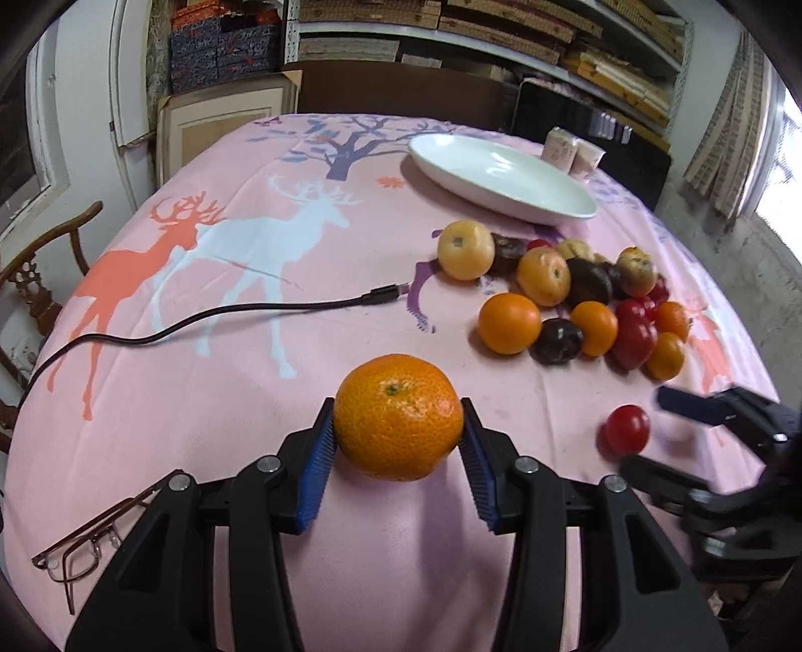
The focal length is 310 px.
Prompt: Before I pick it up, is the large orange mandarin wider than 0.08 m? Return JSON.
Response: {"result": false}

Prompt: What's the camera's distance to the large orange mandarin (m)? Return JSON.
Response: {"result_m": 0.090}

